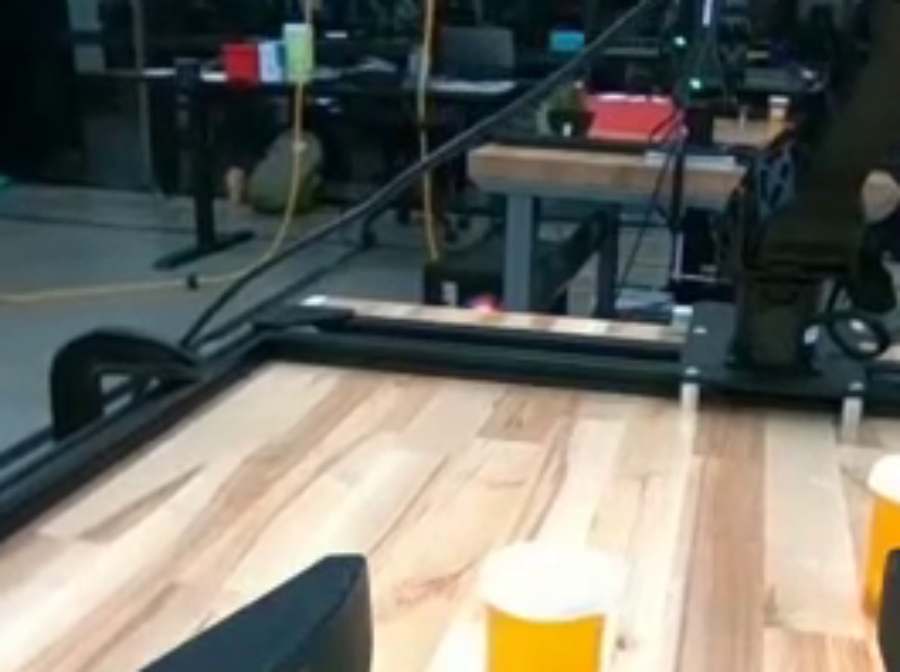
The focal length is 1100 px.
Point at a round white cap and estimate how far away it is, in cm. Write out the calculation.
Pixel: (541, 582)
Endpoints: (480, 582), (623, 582)
Size in pixels = 623 - 480 = 143 px
Real size ≈ 4.9 cm
Distance from the camera = focal length × real size / size in pixels = 1100 × 4.9 / 143 = 37.7 cm
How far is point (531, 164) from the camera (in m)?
1.656
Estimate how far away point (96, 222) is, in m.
4.378
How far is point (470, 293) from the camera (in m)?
2.549
